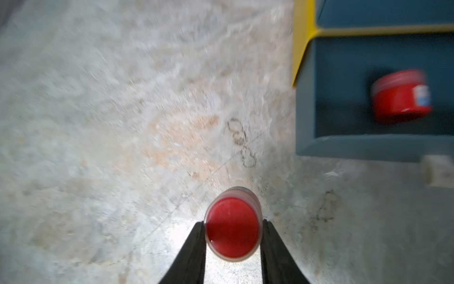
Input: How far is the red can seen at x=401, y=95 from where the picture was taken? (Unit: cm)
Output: approx. 13.3 centimeters
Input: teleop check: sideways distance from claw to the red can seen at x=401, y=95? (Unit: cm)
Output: right: 14.2 centimeters
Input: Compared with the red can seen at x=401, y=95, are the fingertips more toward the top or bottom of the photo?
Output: bottom
